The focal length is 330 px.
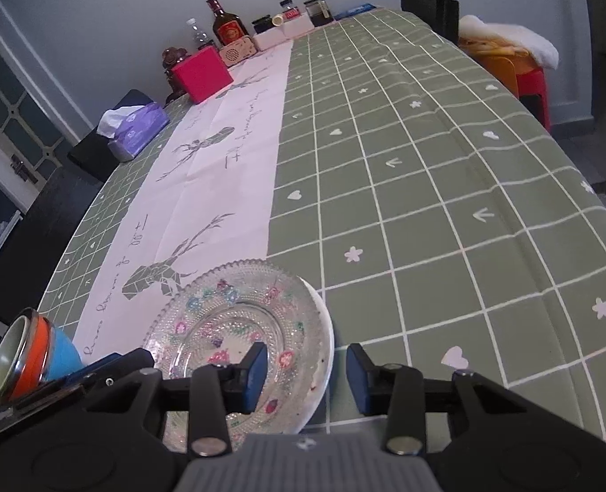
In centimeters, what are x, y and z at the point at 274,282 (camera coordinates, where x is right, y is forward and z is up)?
(-1.8, 20.9, -2.3)

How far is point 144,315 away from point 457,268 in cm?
29.0

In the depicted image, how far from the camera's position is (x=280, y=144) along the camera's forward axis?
41.5 cm

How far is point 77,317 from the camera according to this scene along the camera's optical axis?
0.38m

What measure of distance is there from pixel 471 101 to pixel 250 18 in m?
0.94

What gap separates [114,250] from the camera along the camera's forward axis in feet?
1.48

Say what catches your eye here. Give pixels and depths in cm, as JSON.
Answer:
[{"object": "green checked tablecloth", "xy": [447, 194], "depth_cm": 24.4}, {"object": "white plate", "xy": [324, 354], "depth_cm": 16.2}]

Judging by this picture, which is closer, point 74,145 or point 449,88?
point 449,88

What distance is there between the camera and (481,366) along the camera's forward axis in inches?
6.05

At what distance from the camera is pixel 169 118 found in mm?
846

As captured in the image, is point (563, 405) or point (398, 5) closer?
point (563, 405)

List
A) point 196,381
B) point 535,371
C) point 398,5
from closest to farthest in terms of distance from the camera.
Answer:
point 196,381, point 535,371, point 398,5

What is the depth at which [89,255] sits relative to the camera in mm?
490

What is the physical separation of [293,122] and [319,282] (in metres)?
0.29

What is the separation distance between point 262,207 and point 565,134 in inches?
61.14

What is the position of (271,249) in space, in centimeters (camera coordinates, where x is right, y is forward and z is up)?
(-2.7, 28.8, -0.3)

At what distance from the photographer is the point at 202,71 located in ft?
2.47

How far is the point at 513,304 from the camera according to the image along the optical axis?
6.56 inches
